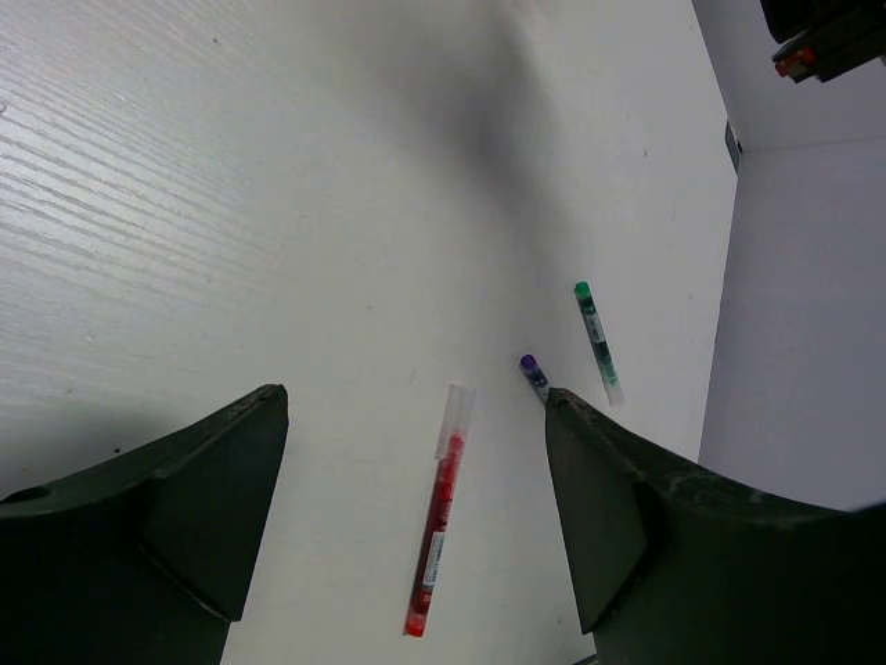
Operator: From the wrist camera, does the red pen at (x=460, y=402) show up left or right of the gripper?
Robot: right
Operator: Q: how far are the fingertips from the green pen at (x=583, y=291) in mm?
Robot: 313 millimetres
Operator: if the hand moves 49 millimetres straight ahead, does it still fall short of the red pen at (x=460, y=402)
Robot: yes
